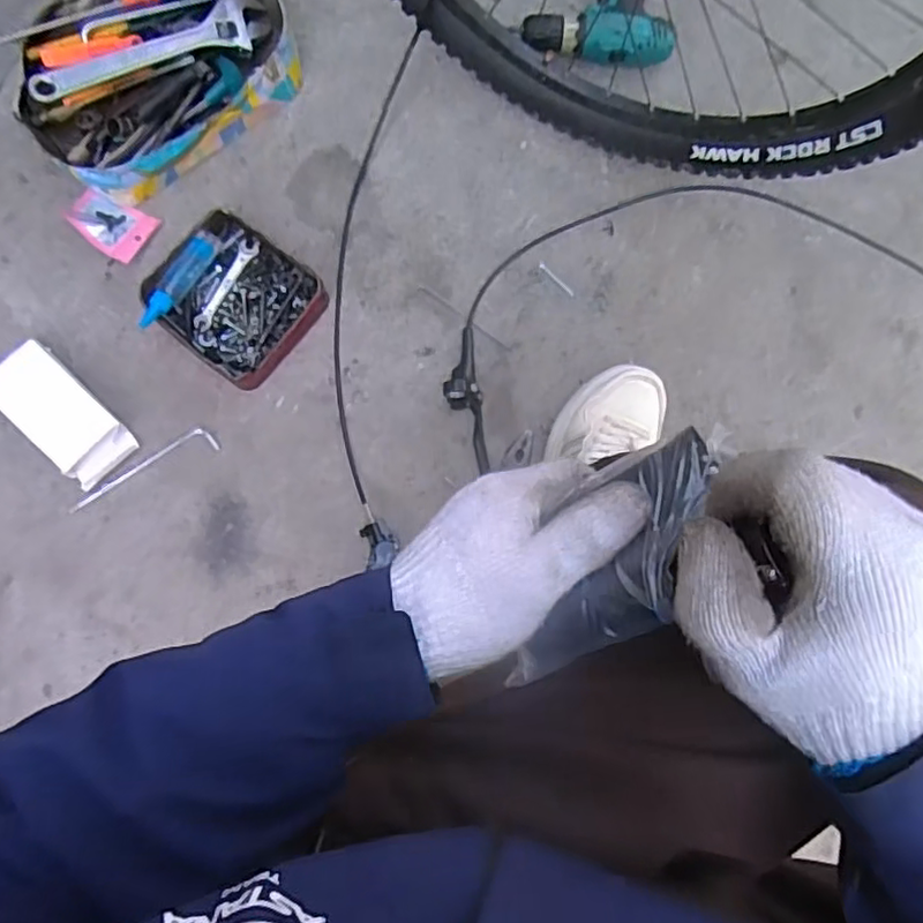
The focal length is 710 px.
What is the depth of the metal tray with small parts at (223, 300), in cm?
82.6
